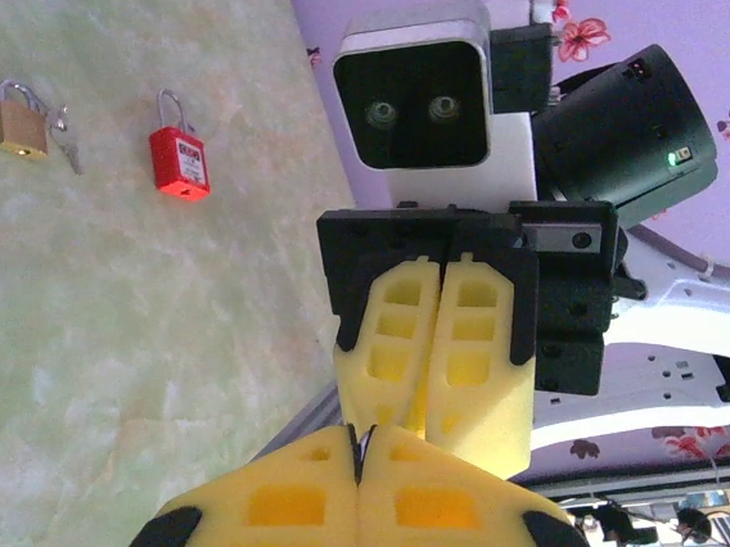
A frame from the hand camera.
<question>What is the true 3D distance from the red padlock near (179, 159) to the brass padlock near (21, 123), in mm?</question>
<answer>113</answer>
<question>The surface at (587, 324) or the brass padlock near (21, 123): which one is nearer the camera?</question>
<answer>surface at (587, 324)</answer>
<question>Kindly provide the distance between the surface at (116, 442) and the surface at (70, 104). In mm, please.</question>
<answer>207</answer>
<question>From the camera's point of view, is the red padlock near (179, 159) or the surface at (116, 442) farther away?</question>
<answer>red padlock near (179, 159)</answer>
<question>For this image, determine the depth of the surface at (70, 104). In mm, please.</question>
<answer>307</answer>
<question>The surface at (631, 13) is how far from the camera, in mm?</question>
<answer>691</answer>
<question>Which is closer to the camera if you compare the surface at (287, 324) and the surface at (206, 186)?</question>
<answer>surface at (206, 186)</answer>
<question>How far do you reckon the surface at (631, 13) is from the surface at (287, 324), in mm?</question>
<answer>635</answer>
